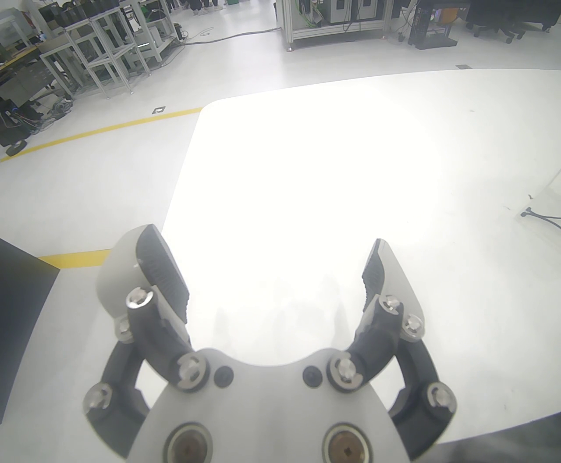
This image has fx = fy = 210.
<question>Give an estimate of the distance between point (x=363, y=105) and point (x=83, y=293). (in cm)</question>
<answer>about 152 centimetres</answer>
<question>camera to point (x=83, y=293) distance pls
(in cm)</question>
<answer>about 110 centimetres</answer>
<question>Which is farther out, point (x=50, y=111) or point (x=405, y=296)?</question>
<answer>point (x=50, y=111)</answer>
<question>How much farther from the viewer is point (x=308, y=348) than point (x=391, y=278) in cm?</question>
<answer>about 9 centimetres</answer>
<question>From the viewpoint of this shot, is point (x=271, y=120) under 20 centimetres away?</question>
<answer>no</answer>
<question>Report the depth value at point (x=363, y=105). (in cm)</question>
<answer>about 39 centimetres</answer>
